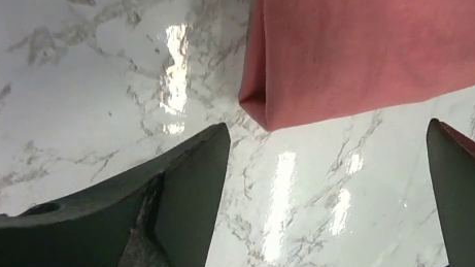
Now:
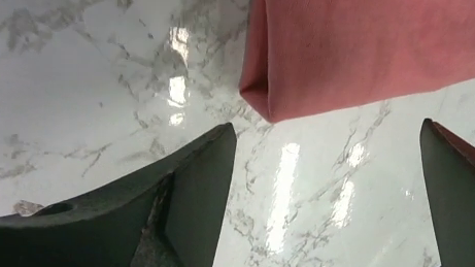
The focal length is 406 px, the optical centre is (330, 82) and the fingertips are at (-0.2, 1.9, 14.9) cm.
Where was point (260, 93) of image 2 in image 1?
[258, 104]
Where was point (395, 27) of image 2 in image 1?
[384, 42]
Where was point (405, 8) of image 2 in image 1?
[394, 24]
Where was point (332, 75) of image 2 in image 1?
[325, 87]
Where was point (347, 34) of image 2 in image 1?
[339, 49]
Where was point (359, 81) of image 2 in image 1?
[351, 92]
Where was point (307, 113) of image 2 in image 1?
[302, 122]
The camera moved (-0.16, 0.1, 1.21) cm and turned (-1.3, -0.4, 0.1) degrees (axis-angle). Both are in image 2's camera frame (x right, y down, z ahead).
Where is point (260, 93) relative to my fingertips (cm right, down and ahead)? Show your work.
Same point in image 1: (258, 104)
Lens distortion: small
Without the rotation = (258, 104) rotated by (1.3, 0.4, -0.1) degrees = (261, 95)
Shift in y = 95 − 93 = 2 px, too small to triangulate
Estimated depth ≈ 17.2 cm
Right of the camera = (x − centre x) × depth / focal length = (260 − 330) × 17.2 / 406 = -3.0 cm
Down from the camera = (y − centre y) × depth / focal length = (93 − 82) × 17.2 / 406 = 0.5 cm
From the fingertips = (right, down, depth) − fingertips = (-3.0, 0.5, 17.2) − (-0.2, 1.9, 14.9) = (-2.8, -1.4, 2.3) cm
Would closing now pinch that exact spot? no
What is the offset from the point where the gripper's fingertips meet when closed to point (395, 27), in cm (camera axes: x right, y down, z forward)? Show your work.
Same point in image 1: (384, 42)
Lens distortion: small
Without the rotation = (384, 42) rotated by (1.3, 0.4, -0.1) degrees = (387, 33)
Shift in x = 387 − 395 = -8 px, too small to triangulate
Estimated depth ≈ 18.4 cm
Right of the camera = (x − centre x) × depth / focal length = (395 − 330) × 18.4 / 406 = 2.9 cm
Down from the camera = (y − centre y) × depth / focal length = (27 − 82) × 18.4 / 406 = -2.5 cm
From the fingertips = (right, down, depth) − fingertips = (2.9, -2.5, 18.4) − (-0.2, 1.9, 14.9) = (3.1, -4.4, 3.5) cm
Would closing now pinch that exact spot? no
